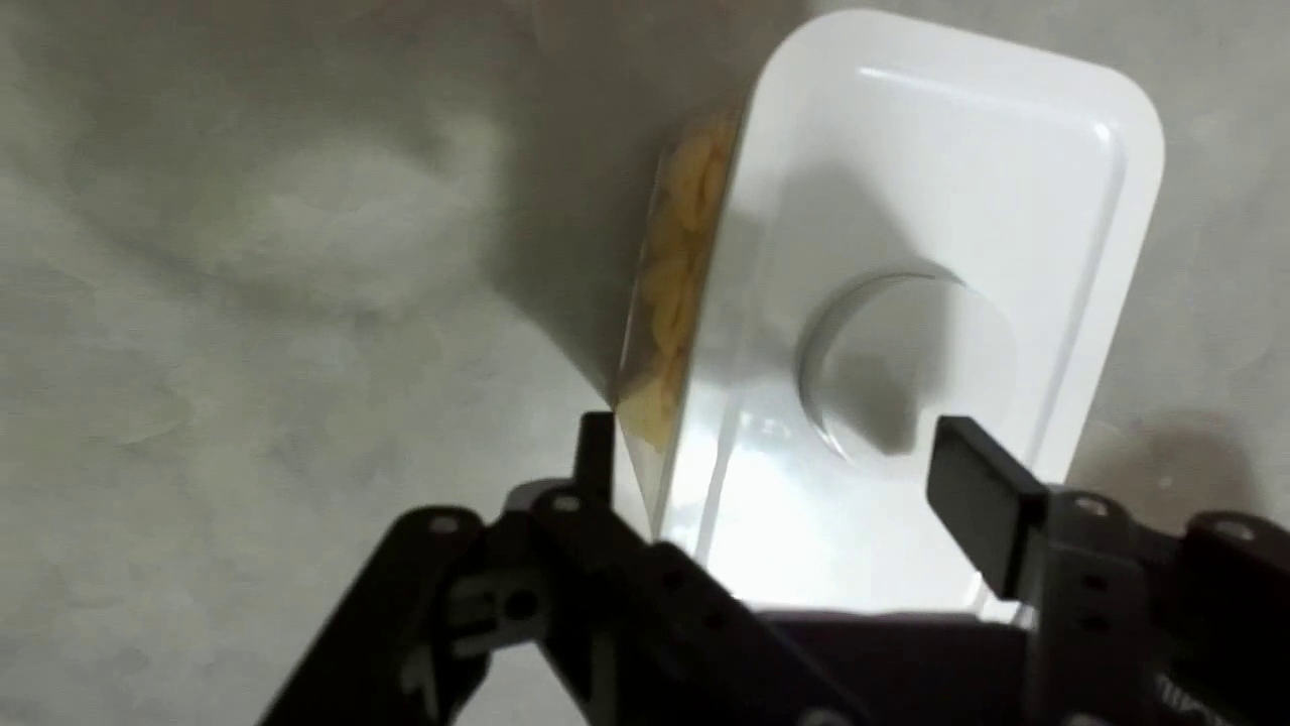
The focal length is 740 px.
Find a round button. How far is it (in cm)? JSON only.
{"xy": [911, 346], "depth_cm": 17.5}
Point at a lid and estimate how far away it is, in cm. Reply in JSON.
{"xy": [951, 157], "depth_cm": 17.0}
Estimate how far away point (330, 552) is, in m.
0.35
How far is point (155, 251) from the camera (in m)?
0.31
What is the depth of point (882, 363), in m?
0.17
